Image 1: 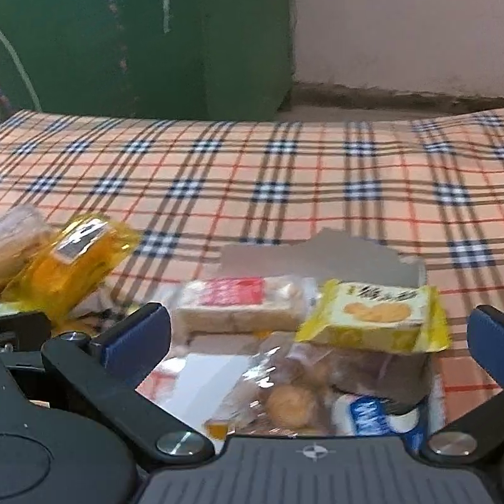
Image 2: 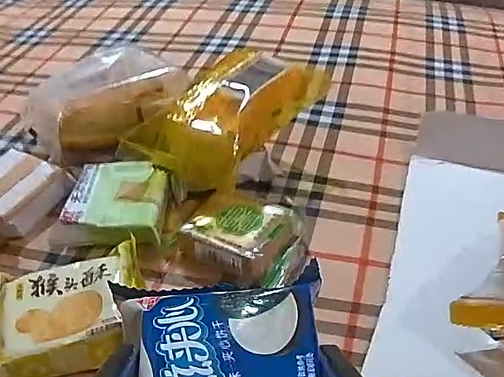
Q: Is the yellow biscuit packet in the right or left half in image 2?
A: left
